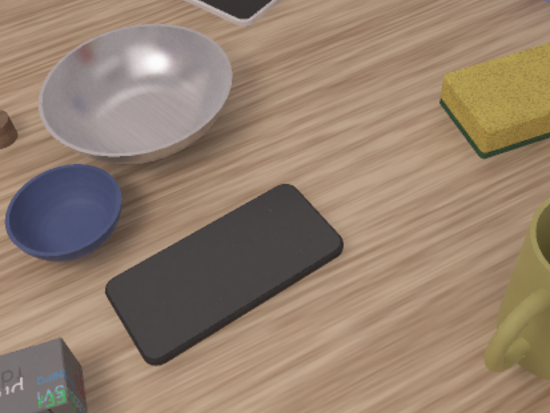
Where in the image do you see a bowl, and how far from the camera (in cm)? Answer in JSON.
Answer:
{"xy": [64, 212], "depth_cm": 51.0}

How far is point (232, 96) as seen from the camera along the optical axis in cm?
58.1

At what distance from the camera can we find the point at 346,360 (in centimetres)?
42.3

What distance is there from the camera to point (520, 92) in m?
0.513

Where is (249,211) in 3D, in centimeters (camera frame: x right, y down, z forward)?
(-1.8, 0.3, 49.2)

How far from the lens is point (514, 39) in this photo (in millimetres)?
599

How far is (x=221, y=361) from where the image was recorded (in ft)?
1.410

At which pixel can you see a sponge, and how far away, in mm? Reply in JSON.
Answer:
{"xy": [524, 97], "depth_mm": 509}

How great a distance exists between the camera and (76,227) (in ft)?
1.643

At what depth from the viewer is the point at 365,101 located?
1.851 feet

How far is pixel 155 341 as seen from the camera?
0.433 metres
